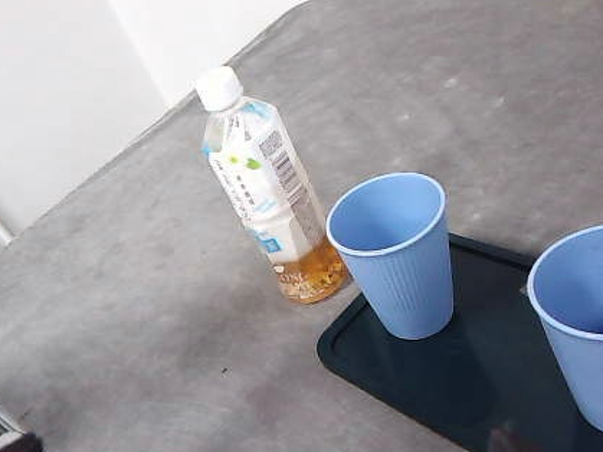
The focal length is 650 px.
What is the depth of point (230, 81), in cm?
46.3
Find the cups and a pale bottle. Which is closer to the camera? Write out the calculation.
Cups: pixel (395, 254), depth ≈ 42.0 cm
Pale bottle: pixel (268, 190), depth ≈ 49.5 cm
Comparison: 42.0 < 49.5
Closer: cups
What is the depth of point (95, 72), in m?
1.338
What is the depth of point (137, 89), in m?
1.418
